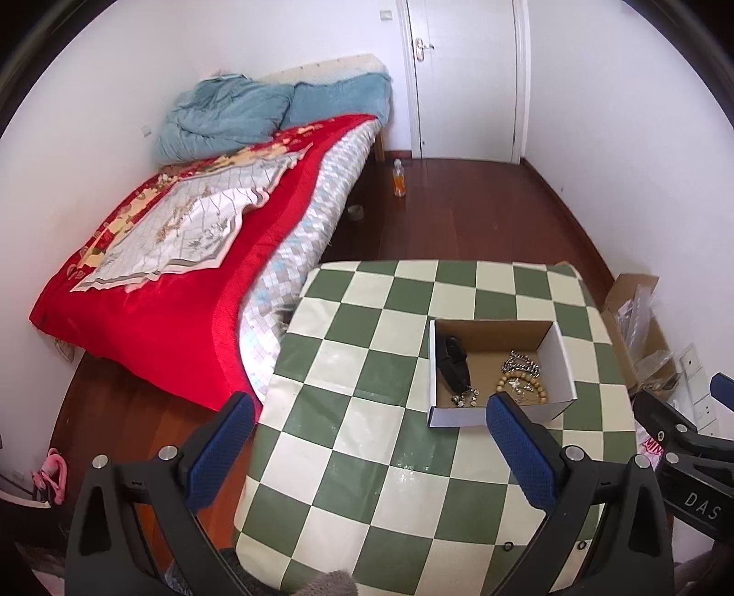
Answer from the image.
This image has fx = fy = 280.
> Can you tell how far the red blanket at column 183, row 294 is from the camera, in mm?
478 mm or so.
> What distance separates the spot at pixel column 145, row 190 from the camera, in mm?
It's roughly 1308 mm from the lens.
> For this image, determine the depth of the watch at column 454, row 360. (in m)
Roughly 0.375 m.
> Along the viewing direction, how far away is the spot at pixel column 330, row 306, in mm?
Estimated at 493 mm.
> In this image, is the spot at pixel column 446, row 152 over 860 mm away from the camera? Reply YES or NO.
YES
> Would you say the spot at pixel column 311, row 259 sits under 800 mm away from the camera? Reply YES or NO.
YES
